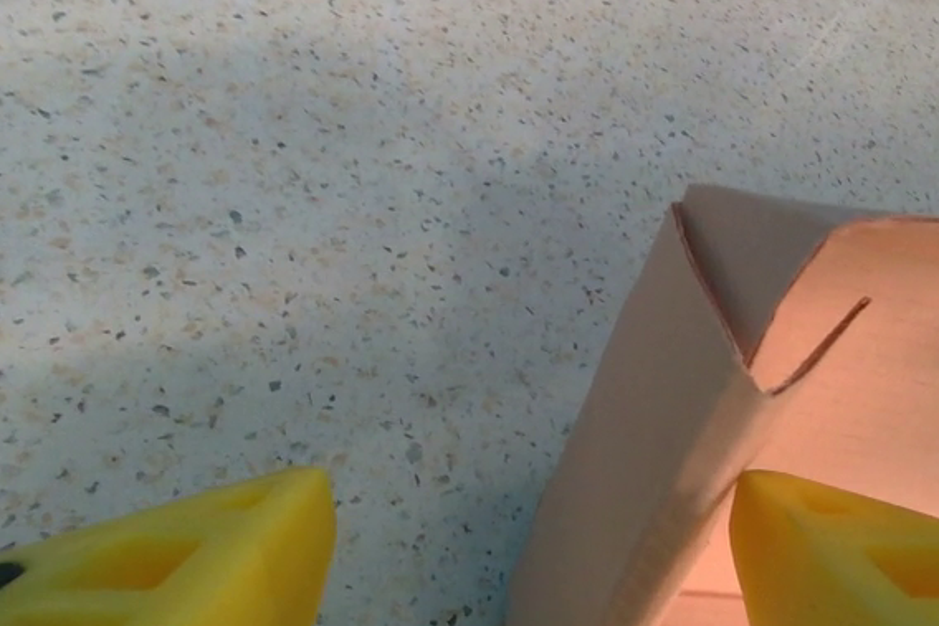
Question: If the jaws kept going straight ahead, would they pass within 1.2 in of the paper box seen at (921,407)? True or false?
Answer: False

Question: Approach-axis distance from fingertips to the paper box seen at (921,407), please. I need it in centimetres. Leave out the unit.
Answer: 2.8

